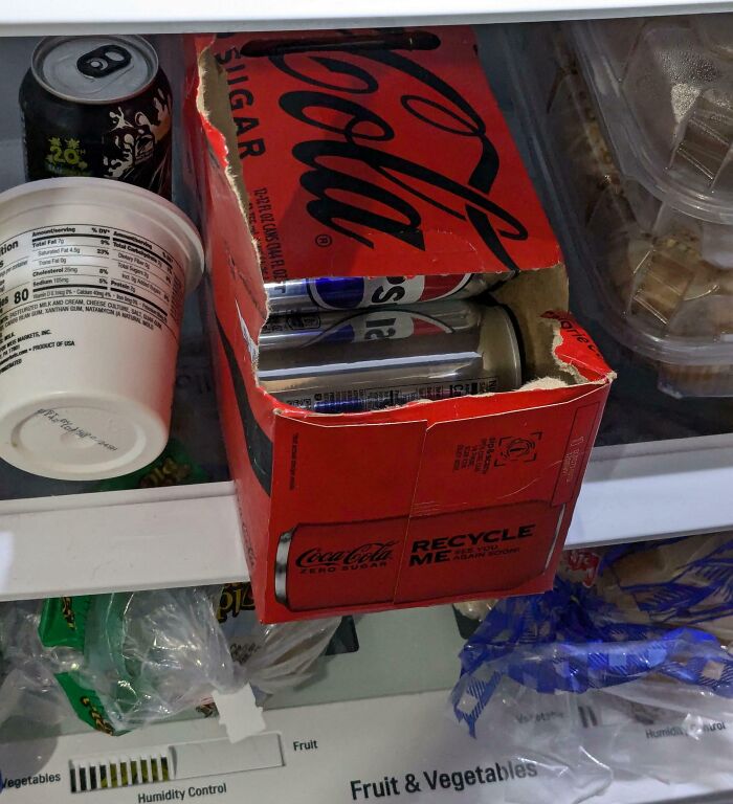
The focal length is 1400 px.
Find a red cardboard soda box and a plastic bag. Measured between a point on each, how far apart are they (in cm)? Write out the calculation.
Red cardboard soda box: at (384, 213), depth ≈ 53.7 cm
Plastic bag: at (140, 654), depth ≈ 75.2 cm
Offset in the image plane ≈ 24.5 cm
Depth offset = 75.2 - 53.7 = 21.5 cm
Total distance = √(offset in the image plane² + depth offset²) = √(24.5² + 21.5²) = 32.6 cm
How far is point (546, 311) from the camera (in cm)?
55.2
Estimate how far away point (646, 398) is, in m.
0.722
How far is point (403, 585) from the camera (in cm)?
57.8
